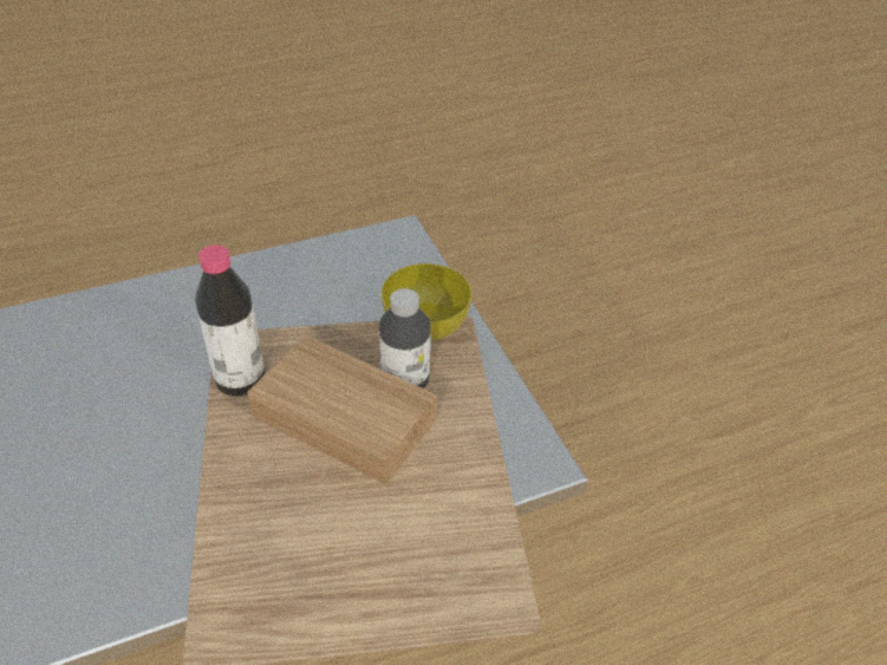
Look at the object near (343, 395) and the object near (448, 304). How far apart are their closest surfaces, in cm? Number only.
7.2
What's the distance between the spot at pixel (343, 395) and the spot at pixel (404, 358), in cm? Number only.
7.8
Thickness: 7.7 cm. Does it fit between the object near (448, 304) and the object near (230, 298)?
Yes.
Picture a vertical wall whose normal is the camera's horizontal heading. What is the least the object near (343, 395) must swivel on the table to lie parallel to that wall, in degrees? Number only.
30
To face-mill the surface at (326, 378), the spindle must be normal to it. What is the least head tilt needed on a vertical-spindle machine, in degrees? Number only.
0
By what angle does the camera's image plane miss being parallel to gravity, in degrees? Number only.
44
